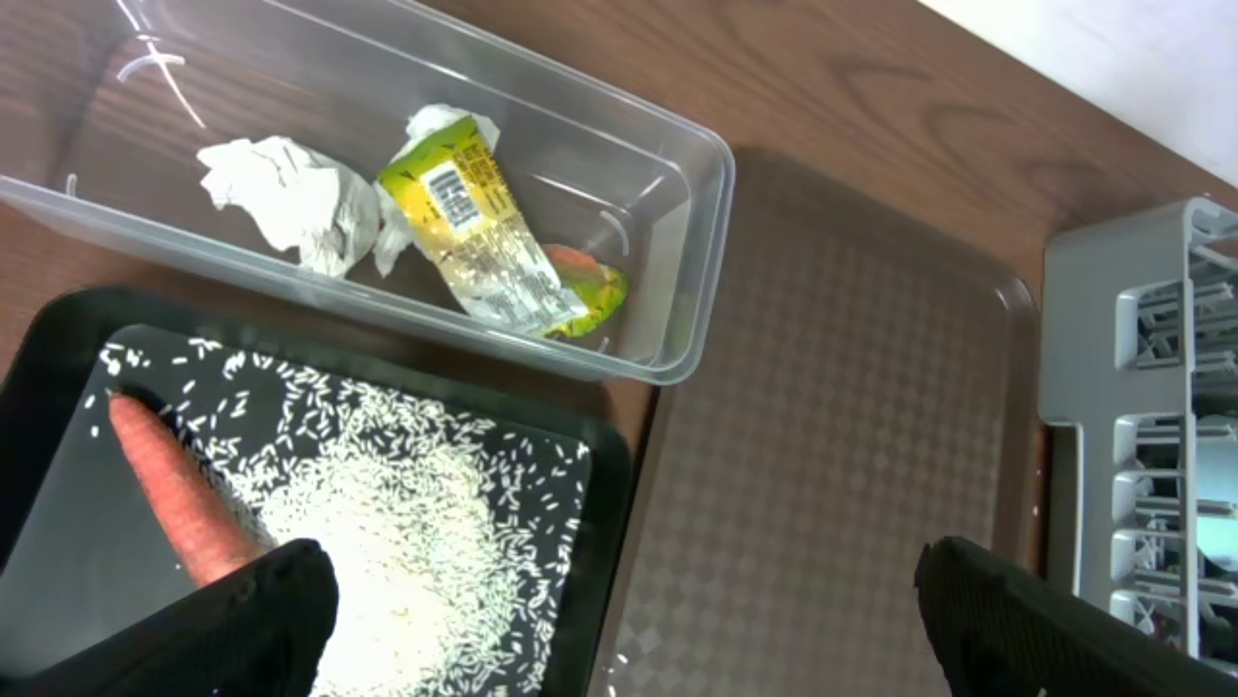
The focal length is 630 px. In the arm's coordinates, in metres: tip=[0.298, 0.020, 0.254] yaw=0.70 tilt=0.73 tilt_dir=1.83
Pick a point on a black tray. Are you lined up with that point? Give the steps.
Black tray: at (84, 318)
Going straight down, the gripper lands at: (446, 497)
Gap right in the picture: about -0.172 m
Gap up in the picture: about 0.083 m
Picture right, in the arm's axes = (cos(yaw), sin(yaw)) = (cos(0.70), sin(0.70)) = (0.765, 0.644)
Picture up, in the arm's axes = (-sin(yaw), cos(yaw)) = (-0.644, 0.765)
Move = gap right * picture right + gap up * picture up = -0.172 * (0.765, 0.644) + 0.083 * (-0.644, 0.765) = (-0.185, -0.047) m
New position = tip + move = (0.298, 0.020) + (-0.185, -0.047) = (0.113, -0.027) m
Length of the move = sqrt((-0.185)^2 + (-0.047)^2) = 0.191 m
Lined up (within 0.02 m)? 0.191 >= 0.02, so no
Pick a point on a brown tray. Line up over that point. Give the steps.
Brown tray: at (844, 436)
Going straight down, the gripper lands at: (446, 497)
Gap right in the picture: about 0.262 m
Gap up in the picture: about 0.039 m
Picture right, in the arm's axes = (cos(yaw), sin(yaw)) = (cos(0.70), sin(0.70)) = (0.765, 0.644)
Picture up, in the arm's axes = (-sin(yaw), cos(yaw)) = (-0.644, 0.765)
Move = gap right * picture right + gap up * picture up = 0.262 * (0.765, 0.644) + 0.039 * (-0.644, 0.765) = (0.175, 0.199) m
New position = tip + move = (0.298, 0.020) + (0.175, 0.199) = (0.473, 0.219) m
Length of the move = sqrt(0.175^2 + 0.199^2) = 0.265 m
Lined up before moving (within 0.02 m)? 0.265 >= 0.02, so no
